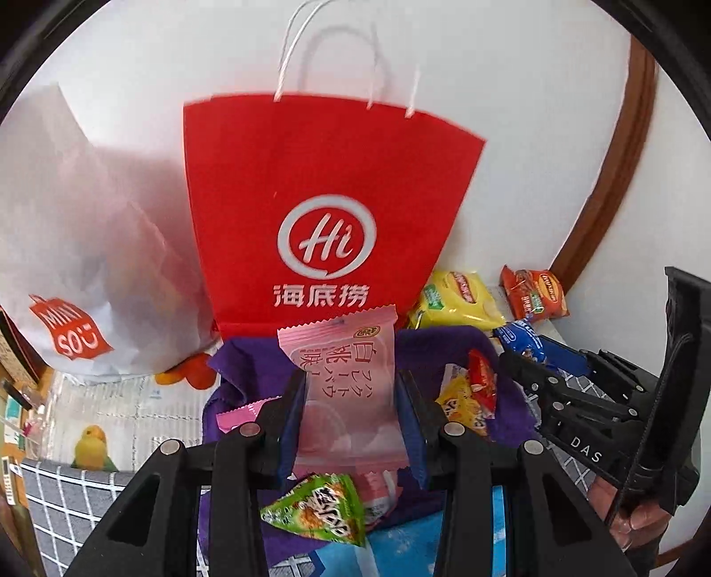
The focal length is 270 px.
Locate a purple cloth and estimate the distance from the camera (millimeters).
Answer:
(445,346), 343 millimeters

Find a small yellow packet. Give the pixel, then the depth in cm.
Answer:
[462,404], 25.2 cm

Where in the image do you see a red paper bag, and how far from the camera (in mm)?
[320, 200], 197 mm

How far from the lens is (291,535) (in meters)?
0.149

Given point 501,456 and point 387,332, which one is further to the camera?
point 387,332

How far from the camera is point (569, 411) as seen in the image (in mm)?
97

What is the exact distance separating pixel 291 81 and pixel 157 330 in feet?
0.917

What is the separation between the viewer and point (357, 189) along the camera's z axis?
0.640ft

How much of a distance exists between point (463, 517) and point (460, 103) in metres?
0.369

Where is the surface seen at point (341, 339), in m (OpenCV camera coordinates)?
(-0.004, 0.013, 0.116)

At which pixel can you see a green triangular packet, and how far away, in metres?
(320,511), 0.146 metres

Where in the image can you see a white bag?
[89,222]

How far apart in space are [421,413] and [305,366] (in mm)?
52

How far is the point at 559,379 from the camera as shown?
0.124 meters

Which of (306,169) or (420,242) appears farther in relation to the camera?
(420,242)

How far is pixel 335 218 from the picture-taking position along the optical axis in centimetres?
21.1

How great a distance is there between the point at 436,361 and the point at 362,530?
23.3 cm

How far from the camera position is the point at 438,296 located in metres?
0.369

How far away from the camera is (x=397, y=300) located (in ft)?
0.970

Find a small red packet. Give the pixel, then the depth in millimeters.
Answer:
(482, 382), 270 millimeters

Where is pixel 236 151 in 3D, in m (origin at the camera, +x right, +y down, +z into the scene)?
(-0.078, -0.107, 0.151)

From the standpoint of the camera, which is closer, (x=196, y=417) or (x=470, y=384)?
(x=196, y=417)

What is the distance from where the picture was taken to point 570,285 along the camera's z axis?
0.502 m
